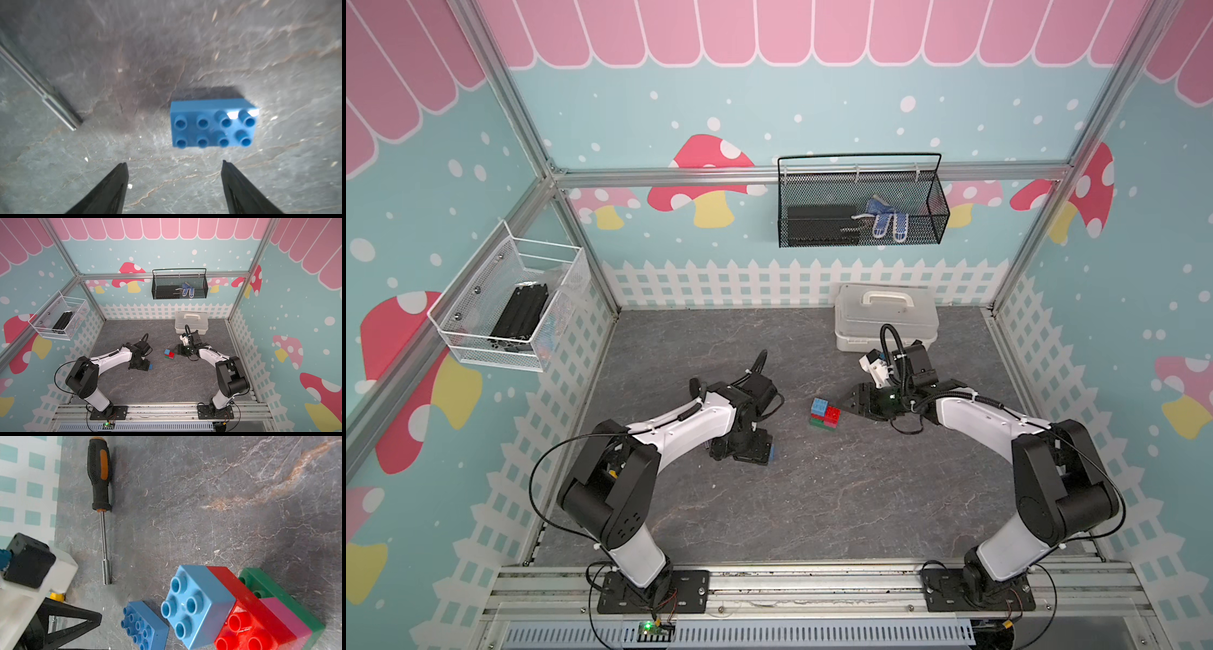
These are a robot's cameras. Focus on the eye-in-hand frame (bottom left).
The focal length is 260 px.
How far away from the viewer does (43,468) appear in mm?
680

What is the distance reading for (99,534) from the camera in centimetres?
44.9

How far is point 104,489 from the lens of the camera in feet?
1.344

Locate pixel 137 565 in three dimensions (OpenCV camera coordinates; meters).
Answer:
(-0.040, 0.029, 0.344)

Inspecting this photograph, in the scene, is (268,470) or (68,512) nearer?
(268,470)

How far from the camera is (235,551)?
21.2cm

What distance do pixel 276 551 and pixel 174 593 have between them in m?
0.086

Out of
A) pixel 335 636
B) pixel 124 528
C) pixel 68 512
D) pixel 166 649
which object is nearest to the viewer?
pixel 335 636

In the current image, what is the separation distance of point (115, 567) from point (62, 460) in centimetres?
33.8

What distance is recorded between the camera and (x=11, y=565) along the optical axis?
0.225m

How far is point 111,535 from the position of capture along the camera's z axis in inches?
16.17

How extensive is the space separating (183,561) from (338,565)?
153mm

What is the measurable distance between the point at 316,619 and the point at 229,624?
0.064 metres

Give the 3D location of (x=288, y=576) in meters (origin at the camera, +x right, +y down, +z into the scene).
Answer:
(0.083, 0.021, 0.170)

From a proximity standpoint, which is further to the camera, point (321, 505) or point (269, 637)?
point (321, 505)

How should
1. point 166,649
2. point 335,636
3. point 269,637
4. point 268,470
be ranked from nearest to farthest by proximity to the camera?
point 269,637 < point 335,636 < point 268,470 < point 166,649

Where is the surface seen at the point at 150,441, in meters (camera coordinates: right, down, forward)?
(-0.020, -0.111, 0.336)

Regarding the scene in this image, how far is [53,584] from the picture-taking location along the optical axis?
24.2cm

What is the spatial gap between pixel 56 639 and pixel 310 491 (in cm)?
30.9

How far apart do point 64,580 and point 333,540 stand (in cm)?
21.8

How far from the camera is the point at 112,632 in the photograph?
1.288ft

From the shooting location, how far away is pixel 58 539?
2.077 ft

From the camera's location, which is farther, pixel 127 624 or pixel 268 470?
pixel 127 624
